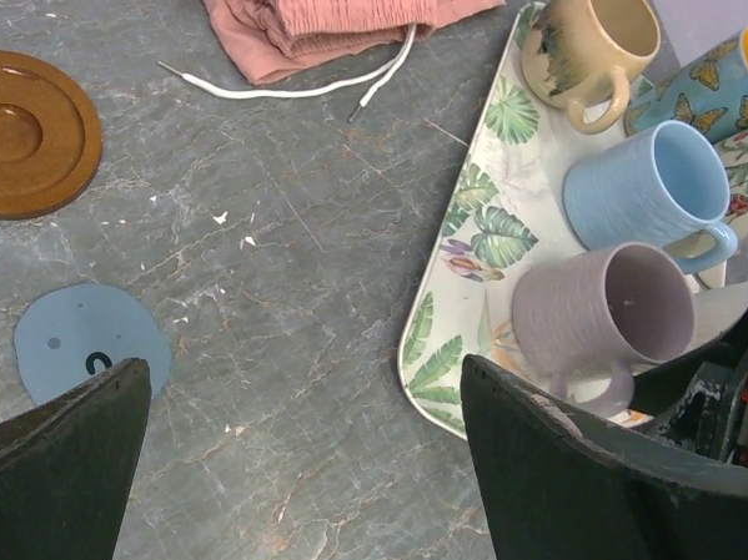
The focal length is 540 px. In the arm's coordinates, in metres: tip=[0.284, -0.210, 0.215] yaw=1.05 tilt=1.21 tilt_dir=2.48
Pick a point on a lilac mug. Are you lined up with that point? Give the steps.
Lilac mug: at (600, 304)
Spot straight below the gripper: (189, 423)
Gap right in the image ~ 0.258 m
Gap up in the image ~ 0.077 m
Image right, in the arm's axes = (cos(yaw), sin(yaw)) = (cos(1.05), sin(1.05)) = (0.498, 0.867)
Image up, in the arm's axes = (-sin(yaw), cos(yaw)) = (-0.867, 0.498)
Move = gap right * image right + gap up * image up = 0.258 * (0.498, 0.867) + 0.077 * (-0.867, 0.498) = (0.062, 0.262) m
Target = tip + move = (0.284, -0.210) + (0.062, 0.262) = (0.346, 0.052) m
Length of the move = sqrt(0.062**2 + 0.262**2) = 0.269 m
Lined up (within 0.02 m)? 0.269 >= 0.02, so no
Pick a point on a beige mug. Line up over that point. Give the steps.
Beige mug: at (593, 40)
Spot straight below the gripper: (189, 423)
Gap right in the image ~ 0.294 m
Gap up in the image ~ 0.302 m
Image right, in the arm's axes = (cos(yaw), sin(yaw)) = (cos(1.05), sin(1.05)) = (0.498, 0.867)
Image up, in the arm's axes = (-sin(yaw), cos(yaw)) = (-0.867, 0.498)
Move = gap right * image right + gap up * image up = 0.294 * (0.498, 0.867) + 0.302 * (-0.867, 0.498) = (-0.115, 0.405) m
Target = tip + move = (0.284, -0.210) + (-0.115, 0.405) = (0.169, 0.195) m
Length of the move = sqrt((-0.115)**2 + 0.405**2) = 0.421 m
Lined up before the move (within 0.02 m)? 0.421 >= 0.02, so no
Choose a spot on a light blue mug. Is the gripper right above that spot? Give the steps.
Light blue mug: at (648, 192)
Spot straight below the gripper: (189, 423)
Gap right in the image ~ 0.331 m
Gap up in the image ~ 0.175 m
Image right, in the arm's axes = (cos(yaw), sin(yaw)) = (cos(1.05), sin(1.05)) = (0.498, 0.867)
Image up, in the arm's axes = (-sin(yaw), cos(yaw)) = (-0.867, 0.498)
Move = gap right * image right + gap up * image up = 0.331 * (0.498, 0.867) + 0.175 * (-0.867, 0.498) = (0.013, 0.374) m
Target = tip + move = (0.284, -0.210) + (0.013, 0.374) = (0.297, 0.164) m
Length of the move = sqrt(0.013**2 + 0.374**2) = 0.374 m
Lined up (within 0.02 m)? 0.374 >= 0.02, so no
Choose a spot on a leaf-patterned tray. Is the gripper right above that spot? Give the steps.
Leaf-patterned tray: at (505, 230)
Spot straight below the gripper: (189, 423)
Gap right in the image ~ 0.253 m
Gap up in the image ~ 0.164 m
Image right, in the arm's axes = (cos(yaw), sin(yaw)) = (cos(1.05), sin(1.05)) = (0.498, 0.867)
Image up, in the arm's axes = (-sin(yaw), cos(yaw)) = (-0.867, 0.498)
Move = gap right * image right + gap up * image up = 0.253 * (0.498, 0.867) + 0.164 * (-0.867, 0.498) = (-0.016, 0.301) m
Target = tip + move = (0.284, -0.210) + (-0.016, 0.301) = (0.268, 0.091) m
Length of the move = sqrt((-0.016)**2 + 0.301**2) = 0.301 m
Lined up (within 0.02 m)? 0.301 >= 0.02, so no
